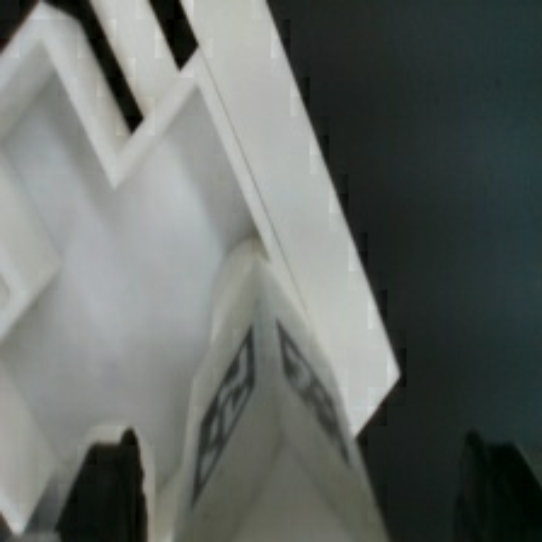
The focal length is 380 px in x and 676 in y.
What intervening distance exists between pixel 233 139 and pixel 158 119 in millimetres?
23

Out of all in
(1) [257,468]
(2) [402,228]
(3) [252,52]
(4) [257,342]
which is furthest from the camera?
(2) [402,228]

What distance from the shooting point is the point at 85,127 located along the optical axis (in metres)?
0.112

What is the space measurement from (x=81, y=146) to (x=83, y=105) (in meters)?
0.029

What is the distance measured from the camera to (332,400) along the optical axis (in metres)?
0.102

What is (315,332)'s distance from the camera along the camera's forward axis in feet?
0.430

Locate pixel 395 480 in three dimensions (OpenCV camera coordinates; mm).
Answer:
(56, 55, 177)

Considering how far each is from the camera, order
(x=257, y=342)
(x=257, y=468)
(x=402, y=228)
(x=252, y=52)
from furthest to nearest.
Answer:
(x=402, y=228) → (x=252, y=52) → (x=257, y=342) → (x=257, y=468)

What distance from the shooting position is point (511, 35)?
0.156 metres

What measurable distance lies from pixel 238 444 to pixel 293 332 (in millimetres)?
34

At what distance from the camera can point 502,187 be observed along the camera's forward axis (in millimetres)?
165

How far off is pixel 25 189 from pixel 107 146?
4.5cm

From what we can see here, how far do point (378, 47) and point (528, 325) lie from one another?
10.2 cm

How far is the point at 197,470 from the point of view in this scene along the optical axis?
85 millimetres

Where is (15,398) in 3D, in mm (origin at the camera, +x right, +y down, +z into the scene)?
(-97, 28, 143)

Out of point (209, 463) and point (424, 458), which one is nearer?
point (209, 463)

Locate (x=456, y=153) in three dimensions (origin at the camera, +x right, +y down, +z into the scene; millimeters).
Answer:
(75, -26, 160)

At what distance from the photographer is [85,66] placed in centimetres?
12.2

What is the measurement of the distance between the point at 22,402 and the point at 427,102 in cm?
17.1

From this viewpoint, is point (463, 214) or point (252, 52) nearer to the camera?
point (252, 52)

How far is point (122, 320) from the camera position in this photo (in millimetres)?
147

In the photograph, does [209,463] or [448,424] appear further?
[448,424]

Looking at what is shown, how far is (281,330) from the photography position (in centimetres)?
9.6
